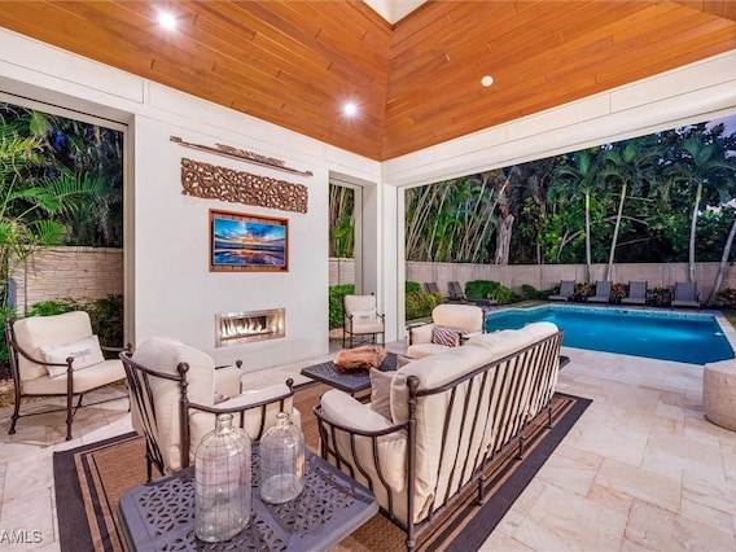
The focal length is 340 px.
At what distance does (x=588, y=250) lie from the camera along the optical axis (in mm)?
13134

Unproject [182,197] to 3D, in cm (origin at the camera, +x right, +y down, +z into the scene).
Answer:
(-224, -94, 402)

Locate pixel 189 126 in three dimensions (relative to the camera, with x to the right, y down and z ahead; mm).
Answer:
(-2181, -1828, 4088)

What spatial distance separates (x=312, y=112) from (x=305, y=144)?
0.53 meters

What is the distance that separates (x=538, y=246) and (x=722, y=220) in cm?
557

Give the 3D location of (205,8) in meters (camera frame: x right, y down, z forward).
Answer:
(-1.57, -2.58, 3.23)

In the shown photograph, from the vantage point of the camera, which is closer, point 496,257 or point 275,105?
point 275,105

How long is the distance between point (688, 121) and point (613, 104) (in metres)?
0.78

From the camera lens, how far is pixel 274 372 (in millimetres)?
4638

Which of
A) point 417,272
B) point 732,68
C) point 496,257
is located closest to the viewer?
point 732,68

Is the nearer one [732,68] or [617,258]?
[732,68]

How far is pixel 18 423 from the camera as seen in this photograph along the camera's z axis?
9.90ft

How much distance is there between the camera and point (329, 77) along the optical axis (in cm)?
440

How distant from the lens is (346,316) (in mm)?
5920

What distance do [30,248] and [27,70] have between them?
2.13 metres

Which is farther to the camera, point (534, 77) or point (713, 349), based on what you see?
point (713, 349)

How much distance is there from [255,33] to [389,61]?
1.81m

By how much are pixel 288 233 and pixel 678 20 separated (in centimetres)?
485

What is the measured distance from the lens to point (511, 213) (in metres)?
15.0

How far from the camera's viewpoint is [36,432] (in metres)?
2.86

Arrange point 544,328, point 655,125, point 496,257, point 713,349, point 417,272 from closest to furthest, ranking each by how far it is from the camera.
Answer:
point 544,328
point 655,125
point 713,349
point 417,272
point 496,257

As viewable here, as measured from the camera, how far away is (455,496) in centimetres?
177

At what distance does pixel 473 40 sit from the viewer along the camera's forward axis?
3.88m
